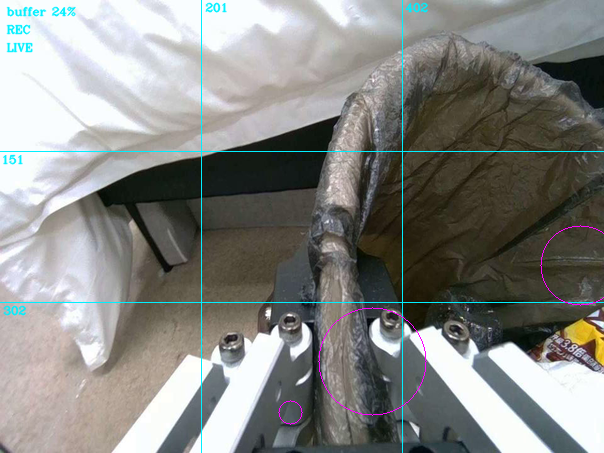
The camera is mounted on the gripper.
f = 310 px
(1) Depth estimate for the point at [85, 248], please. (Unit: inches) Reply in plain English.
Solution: Estimated at 21.2 inches.
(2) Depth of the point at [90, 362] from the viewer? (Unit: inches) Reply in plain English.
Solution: It's about 23.1 inches away.
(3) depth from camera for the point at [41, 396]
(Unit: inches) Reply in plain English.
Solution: Around 25.0 inches.
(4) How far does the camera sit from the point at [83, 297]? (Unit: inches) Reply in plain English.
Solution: I'd say 21.5 inches.
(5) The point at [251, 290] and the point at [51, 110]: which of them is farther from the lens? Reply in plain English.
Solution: I think the point at [251, 290].
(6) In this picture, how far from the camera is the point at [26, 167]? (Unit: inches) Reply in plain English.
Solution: It's about 15.8 inches away.
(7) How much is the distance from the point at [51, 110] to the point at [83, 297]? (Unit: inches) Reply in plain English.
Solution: About 11.2 inches apart.
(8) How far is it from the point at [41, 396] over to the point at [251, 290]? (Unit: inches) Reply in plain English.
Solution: 18.4 inches
